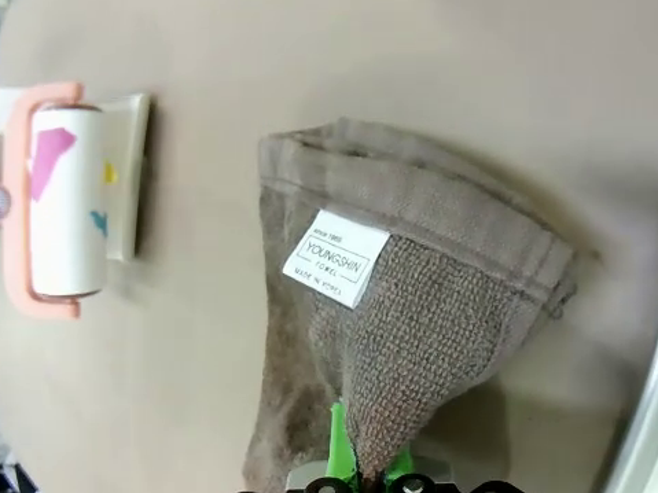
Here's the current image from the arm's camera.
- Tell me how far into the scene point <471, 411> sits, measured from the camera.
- About 16.7 centimeters.
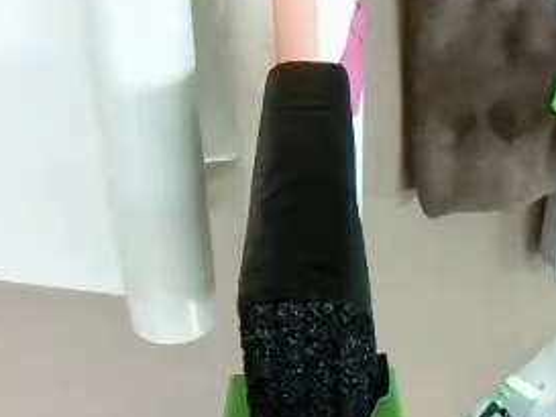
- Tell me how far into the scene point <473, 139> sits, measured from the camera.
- About 38.7 centimeters.
